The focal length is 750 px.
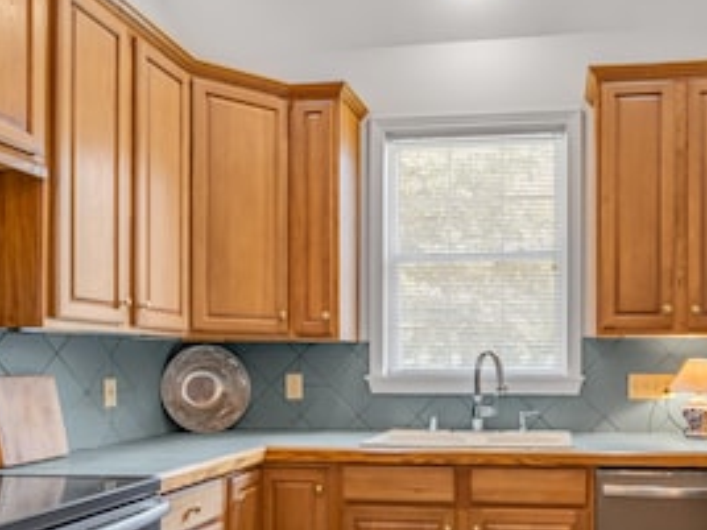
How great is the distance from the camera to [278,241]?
10.8 ft

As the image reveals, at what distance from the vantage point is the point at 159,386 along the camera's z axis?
11.3 feet

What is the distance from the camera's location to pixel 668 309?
2.80 m

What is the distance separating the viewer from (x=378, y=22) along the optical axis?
3620 millimetres

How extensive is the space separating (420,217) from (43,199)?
173 centimetres

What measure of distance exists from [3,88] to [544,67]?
2218mm

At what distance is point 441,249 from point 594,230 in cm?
72

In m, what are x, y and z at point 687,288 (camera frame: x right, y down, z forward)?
(1.32, 0.09, 2.79)

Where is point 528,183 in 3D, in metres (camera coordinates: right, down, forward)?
(0.84, -0.37, 3.48)

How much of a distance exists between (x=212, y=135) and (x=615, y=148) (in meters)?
1.62

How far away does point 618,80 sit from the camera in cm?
296

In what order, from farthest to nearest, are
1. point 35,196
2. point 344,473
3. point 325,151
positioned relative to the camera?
1. point 325,151
2. point 344,473
3. point 35,196

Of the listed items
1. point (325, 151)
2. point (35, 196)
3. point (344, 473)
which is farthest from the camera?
point (325, 151)

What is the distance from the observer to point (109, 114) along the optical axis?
2.68 m

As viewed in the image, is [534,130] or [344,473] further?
[534,130]

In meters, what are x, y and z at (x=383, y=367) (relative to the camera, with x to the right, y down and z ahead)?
(0.16, 0.49, 3.51)

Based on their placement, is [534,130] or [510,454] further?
[534,130]

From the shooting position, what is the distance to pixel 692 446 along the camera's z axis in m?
2.59

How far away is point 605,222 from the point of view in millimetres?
2924

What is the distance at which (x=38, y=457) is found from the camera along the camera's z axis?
2.51m

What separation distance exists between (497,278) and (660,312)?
0.86 metres

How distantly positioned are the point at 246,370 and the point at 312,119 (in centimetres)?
119

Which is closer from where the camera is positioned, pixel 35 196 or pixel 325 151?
pixel 35 196
